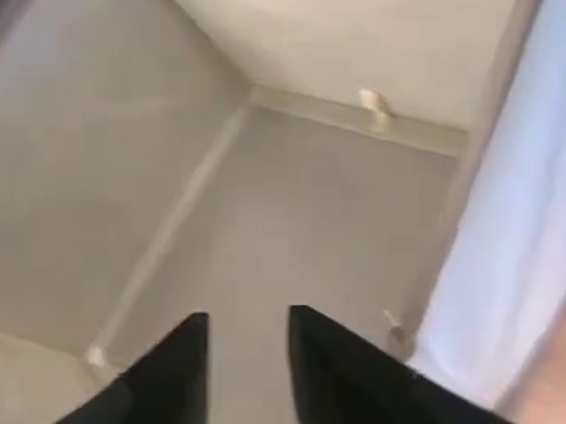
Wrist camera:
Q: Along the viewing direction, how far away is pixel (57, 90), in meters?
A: From the lens, pixel (57, 90) is about 0.25 m away.
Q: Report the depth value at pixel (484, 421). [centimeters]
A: From the lens, pixel (484, 421) is about 6 cm away.
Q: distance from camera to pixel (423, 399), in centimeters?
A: In camera coordinates, pixel (423, 399) has a depth of 7 cm.
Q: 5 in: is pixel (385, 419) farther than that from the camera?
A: No.
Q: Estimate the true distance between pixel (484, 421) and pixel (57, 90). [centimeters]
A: Straight-line distance, pixel (484, 421) to pixel (57, 90): 24 cm.
